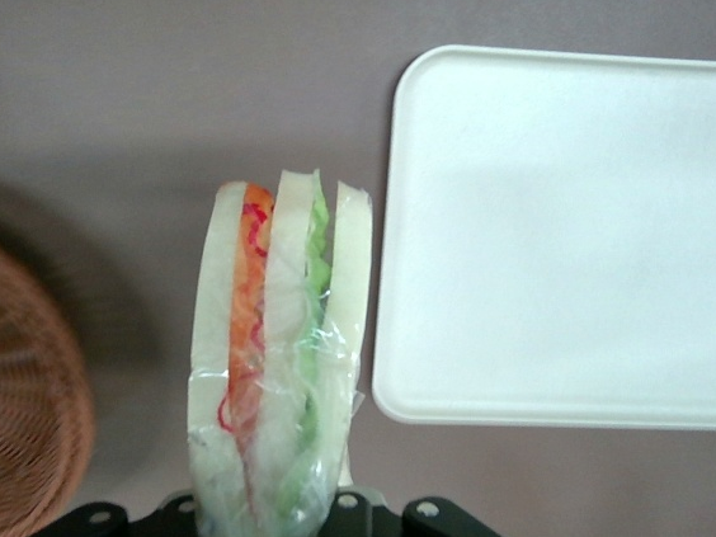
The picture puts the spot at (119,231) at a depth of 13.3 inches.
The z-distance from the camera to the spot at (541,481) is 16.5 inches.
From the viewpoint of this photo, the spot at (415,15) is 11.9 inches away.
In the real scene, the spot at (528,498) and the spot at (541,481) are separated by 0.8 inches, point to point.
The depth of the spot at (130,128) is 12.5 inches.
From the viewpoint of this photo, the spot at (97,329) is 14.1 inches away.
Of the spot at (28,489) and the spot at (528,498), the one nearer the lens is the spot at (28,489).
